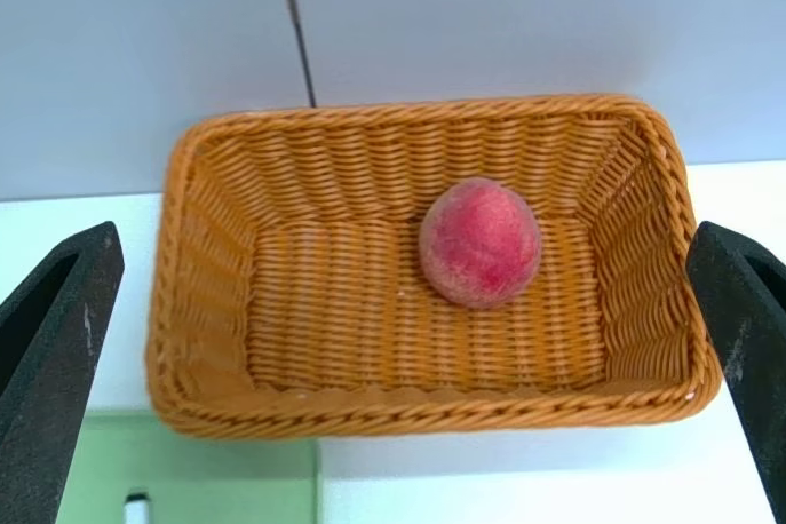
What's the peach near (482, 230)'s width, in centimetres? 7.1
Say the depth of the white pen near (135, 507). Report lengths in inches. 17.1
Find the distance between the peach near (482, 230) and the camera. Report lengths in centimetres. 41.6
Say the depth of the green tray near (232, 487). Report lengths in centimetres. 44.8
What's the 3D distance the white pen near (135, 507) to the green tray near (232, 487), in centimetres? 5.7
